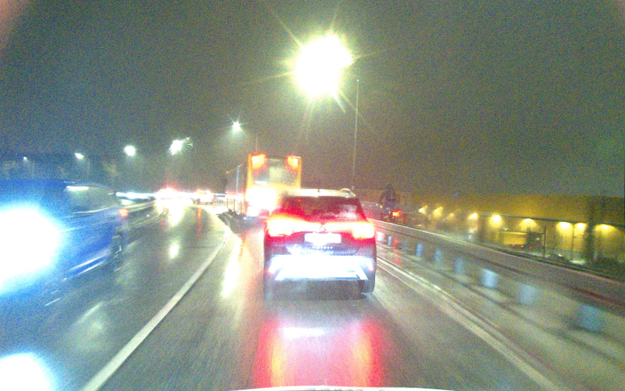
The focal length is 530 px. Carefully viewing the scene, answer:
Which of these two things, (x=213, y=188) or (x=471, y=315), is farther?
(x=213, y=188)

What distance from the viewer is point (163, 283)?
27.2ft

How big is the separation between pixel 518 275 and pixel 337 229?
239cm

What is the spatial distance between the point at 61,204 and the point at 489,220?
11.1 meters

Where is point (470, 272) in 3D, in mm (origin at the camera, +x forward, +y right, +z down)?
(9711, 2819, 1405)

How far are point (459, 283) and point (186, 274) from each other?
15.6 feet

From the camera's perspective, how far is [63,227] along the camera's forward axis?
7.09 meters

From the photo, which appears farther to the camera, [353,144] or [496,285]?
[496,285]

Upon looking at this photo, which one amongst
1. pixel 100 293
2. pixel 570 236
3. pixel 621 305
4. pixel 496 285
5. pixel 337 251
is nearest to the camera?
pixel 621 305

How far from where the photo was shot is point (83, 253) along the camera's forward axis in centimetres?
772

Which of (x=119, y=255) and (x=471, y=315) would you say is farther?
(x=119, y=255)

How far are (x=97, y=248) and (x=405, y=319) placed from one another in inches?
195

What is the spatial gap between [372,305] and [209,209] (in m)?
51.1

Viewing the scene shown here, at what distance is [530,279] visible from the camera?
664 cm

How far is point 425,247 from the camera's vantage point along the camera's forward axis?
40.4 feet

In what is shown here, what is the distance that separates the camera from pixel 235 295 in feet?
25.0

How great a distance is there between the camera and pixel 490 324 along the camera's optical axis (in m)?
6.15

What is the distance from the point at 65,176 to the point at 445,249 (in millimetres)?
6661

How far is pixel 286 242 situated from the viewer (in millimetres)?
7079

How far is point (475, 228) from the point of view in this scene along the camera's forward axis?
16.0m

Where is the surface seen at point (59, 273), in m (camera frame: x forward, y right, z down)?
(6.96, -3.42, 1.03)

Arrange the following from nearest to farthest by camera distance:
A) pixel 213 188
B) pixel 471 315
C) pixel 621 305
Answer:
pixel 621 305 < pixel 471 315 < pixel 213 188

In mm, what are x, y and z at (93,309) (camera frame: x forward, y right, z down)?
(6813, -2907, 1441)
